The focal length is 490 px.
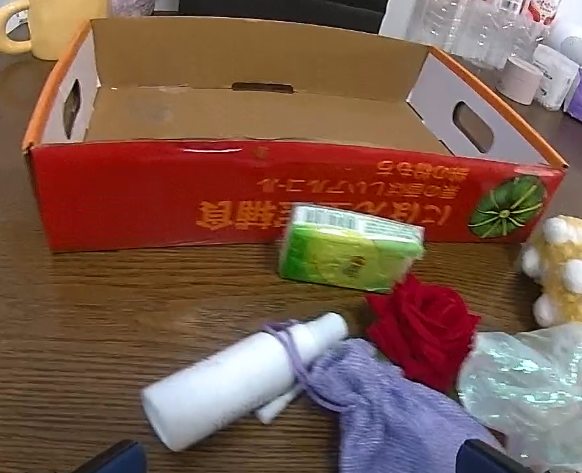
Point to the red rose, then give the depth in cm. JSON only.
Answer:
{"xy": [422, 329], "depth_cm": 21.4}

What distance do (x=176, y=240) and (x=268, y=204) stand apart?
0.182 feet

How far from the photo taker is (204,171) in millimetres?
245

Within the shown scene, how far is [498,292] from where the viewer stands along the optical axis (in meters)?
0.298

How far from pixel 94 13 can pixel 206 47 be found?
16.4 centimetres

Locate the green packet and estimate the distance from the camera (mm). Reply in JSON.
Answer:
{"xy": [346, 254], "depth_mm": 244}

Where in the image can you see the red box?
[294,198]

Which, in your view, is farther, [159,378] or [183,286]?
[183,286]

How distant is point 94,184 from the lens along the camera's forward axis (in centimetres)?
23.6

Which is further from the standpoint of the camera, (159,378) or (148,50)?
(148,50)

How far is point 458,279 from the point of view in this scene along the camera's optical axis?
11.83 inches

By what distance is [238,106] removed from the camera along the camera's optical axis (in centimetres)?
42.4

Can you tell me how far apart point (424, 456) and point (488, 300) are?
5.74 inches

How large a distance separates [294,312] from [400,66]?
1.060 feet

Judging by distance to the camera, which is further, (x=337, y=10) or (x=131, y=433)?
(x=337, y=10)

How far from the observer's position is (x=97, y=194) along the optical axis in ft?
0.790

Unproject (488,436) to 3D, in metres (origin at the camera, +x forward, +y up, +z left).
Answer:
(0.185, -0.083, -0.085)

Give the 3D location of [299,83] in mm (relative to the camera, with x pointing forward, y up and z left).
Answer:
(465, 150, -8)

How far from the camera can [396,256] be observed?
24.3 centimetres

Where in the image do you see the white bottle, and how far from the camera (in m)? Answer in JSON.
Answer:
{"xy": [235, 385], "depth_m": 0.187}

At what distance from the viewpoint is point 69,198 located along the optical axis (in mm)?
239
